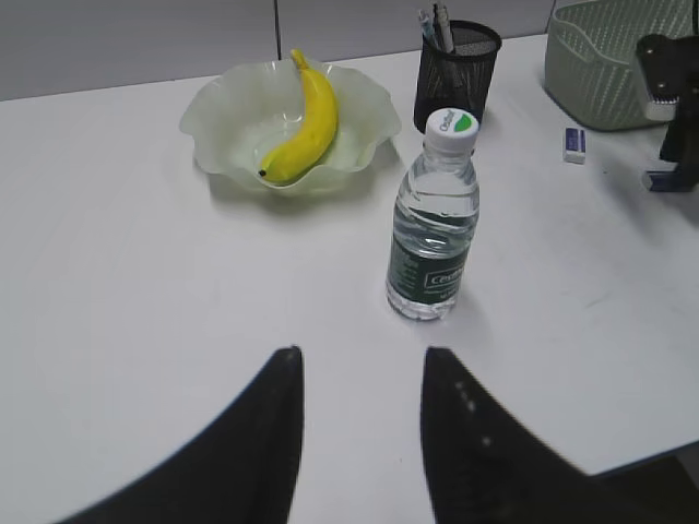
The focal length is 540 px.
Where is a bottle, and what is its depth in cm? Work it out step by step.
Pixel: (434, 234)
Edge pixels: (395, 209), (477, 218)
Span in the image = sqrt((477 - 395)**2 + (218 - 209)**2) = 82 px
Actual span ~ 5.6 cm
Depth = focal length * actual span / span in the image = 540 * 5.6 / 82 = 36.9 cm
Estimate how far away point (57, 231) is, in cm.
49.4
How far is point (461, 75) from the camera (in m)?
0.550
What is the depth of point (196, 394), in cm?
38.6
